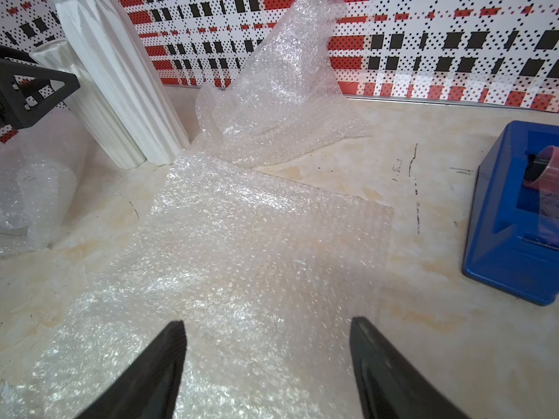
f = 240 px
Work out how far point column 355, row 368 is from the camera's viewpoint. (in centimeters) Number only. 9.5
Which is closest to the camera between point column 372, row 359 and point column 487, row 371? point column 372, row 359
Point column 355, row 368 to point column 358, row 215, how far, in centimeters? Number only. 21.8
